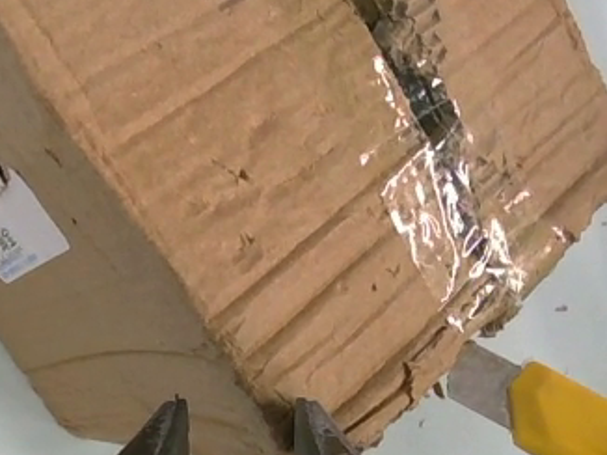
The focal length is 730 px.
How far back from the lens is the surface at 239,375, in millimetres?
135 millimetres
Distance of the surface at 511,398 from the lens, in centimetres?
18.1 centimetres
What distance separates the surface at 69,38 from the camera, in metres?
0.127 metres
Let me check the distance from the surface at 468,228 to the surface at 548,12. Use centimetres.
7.5 centimetres
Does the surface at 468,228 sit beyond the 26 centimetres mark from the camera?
no
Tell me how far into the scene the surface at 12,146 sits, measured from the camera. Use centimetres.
14.3 centimetres
